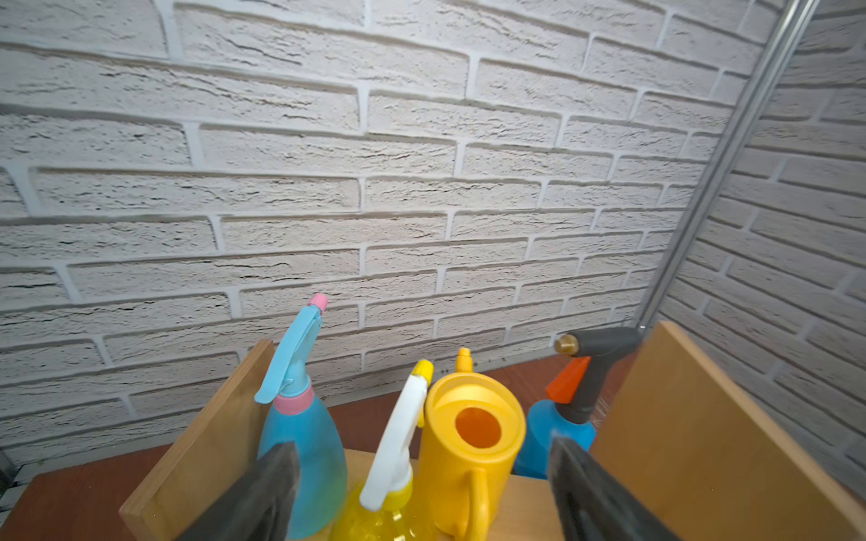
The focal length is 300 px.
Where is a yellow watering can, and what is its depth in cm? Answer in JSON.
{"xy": [473, 433], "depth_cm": 28.7}
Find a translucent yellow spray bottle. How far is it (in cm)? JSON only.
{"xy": [395, 508], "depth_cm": 19.8}
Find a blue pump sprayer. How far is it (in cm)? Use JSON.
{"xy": [299, 421], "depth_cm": 24.8}
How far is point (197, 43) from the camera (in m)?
0.28
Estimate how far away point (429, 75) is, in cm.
36.0
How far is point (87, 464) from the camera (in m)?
0.39
